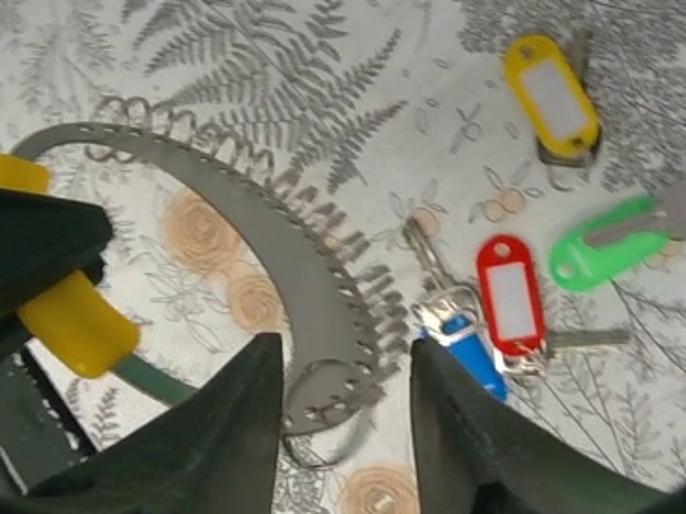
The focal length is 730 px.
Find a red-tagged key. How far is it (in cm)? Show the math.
Location: (505, 268)
Edge pixels: (500, 235), (521, 355)
Apparent span = sqrt((521 - 500)^2 + (355 - 235)^2) = 122 px
Actual span: about 4.8 cm
Distance from the camera = focal length * actual span / apparent span = 730 * 4.8 / 122 = 28.7 cm
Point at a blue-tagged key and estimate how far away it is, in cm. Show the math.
Location: (447, 314)
Edge pixels: (420, 321), (479, 303)
Apparent span = sqrt((479 - 420)^2 + (321 - 303)^2) = 62 px
Actual span: about 2.5 cm
Distance from the camera = focal length * actual span / apparent span = 730 * 2.5 / 62 = 29.4 cm
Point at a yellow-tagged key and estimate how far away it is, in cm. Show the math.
Location: (552, 96)
Edge pixels: (520, 39), (584, 155)
Apparent span = sqrt((584 - 520)^2 + (155 - 39)^2) = 132 px
Actual span: about 5.1 cm
Distance from the camera = focal length * actual span / apparent span = 730 * 5.1 / 132 = 28.2 cm
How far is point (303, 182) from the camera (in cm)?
31.0
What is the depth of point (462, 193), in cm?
29.4
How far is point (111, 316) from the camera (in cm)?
15.3
